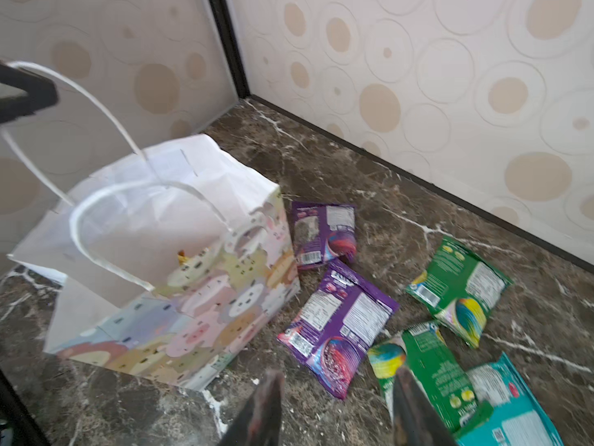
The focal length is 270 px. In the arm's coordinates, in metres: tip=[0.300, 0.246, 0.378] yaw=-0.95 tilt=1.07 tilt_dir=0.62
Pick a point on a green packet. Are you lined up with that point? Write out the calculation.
Green packet: pixel (460, 285)
Going straight down, the gripper lands at: (335, 419)
Gap right in the picture ≈ 0.215 m
Gap up in the picture ≈ 0.175 m
Picture right, in the arm's axes = (cos(yaw), sin(yaw)) = (cos(-0.95), sin(-0.95)) = (0.582, -0.813)
Picture up, in the arm's axes = (-sin(yaw), cos(yaw)) = (0.813, 0.582)
Move = gap right × picture right + gap up × picture up = 0.215 × (0.582, -0.813) + 0.175 × (0.813, 0.582) = (0.267, -0.073) m
Goal = tip + move = (0.300, 0.246) + (0.267, -0.073) = (0.567, 0.173) m
Distance to move = √(0.267² + (-0.073)²) = 0.277 m
Lined up (within 0.02 m)? 0.277 ≥ 0.02, so no
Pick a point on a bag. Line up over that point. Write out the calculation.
Bag: pixel (177, 197)
Going straight down, the gripper lands at: (335, 419)
Gap right in the picture ≈ -0.193 m
Gap up in the picture ≈ 0.212 m
Picture right, in the arm's axes = (cos(yaw), sin(yaw)) = (cos(-0.95), sin(-0.95)) = (0.582, -0.813)
Picture up, in the arm's axes = (-sin(yaw), cos(yaw)) = (0.813, 0.582)
Move = gap right × picture right + gap up × picture up = -0.193 × (0.582, -0.813) + 0.212 × (0.813, 0.582) = (0.060, 0.280) m
Goal = tip + move = (0.300, 0.246) + (0.060, 0.280) = (0.360, 0.526) m
Distance to move = √(0.060² + 0.280²) = 0.286 m
Lined up before the move (within 0.02 m)? 0.286 ≥ 0.02, so no
